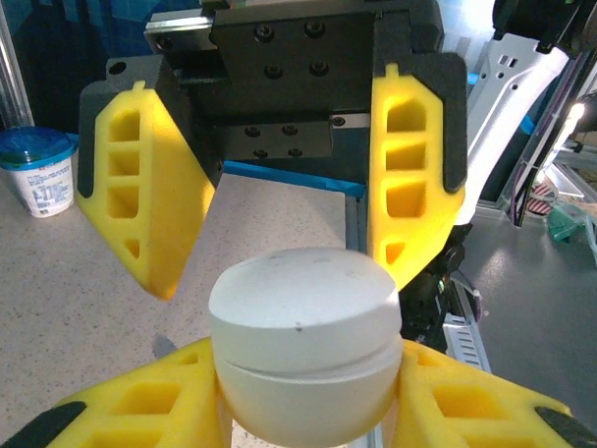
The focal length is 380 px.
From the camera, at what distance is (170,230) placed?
0.406 ft

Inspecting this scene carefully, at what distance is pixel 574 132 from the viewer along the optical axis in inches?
33.12

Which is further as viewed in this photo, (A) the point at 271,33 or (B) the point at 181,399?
(A) the point at 271,33

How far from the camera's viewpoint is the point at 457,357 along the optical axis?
0.463m

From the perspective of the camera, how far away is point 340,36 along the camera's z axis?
0.120 meters

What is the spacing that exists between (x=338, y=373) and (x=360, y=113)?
112 millimetres

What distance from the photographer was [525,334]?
51.3 cm

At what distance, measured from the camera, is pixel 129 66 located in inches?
4.88

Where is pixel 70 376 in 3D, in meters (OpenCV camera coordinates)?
(-0.228, 0.153, 0.381)

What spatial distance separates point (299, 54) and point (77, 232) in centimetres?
53.5

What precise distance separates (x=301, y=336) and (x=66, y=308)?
477 mm

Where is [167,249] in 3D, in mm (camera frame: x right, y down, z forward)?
(-41, 8, 121)

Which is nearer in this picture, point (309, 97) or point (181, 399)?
point (181, 399)

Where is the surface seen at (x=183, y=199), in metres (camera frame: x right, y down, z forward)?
(-0.040, -0.008, 0.134)

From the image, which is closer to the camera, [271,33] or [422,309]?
[271,33]

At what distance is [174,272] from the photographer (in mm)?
126

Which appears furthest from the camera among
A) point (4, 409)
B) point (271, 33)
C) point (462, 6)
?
point (462, 6)

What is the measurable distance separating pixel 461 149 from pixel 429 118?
0.012 metres

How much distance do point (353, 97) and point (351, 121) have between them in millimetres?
14

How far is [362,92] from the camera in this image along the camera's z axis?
5.50 inches

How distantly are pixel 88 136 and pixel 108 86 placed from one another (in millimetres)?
17

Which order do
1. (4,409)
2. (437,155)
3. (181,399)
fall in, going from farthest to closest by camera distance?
(4,409) > (437,155) > (181,399)

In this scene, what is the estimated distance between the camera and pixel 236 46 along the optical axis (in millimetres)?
126
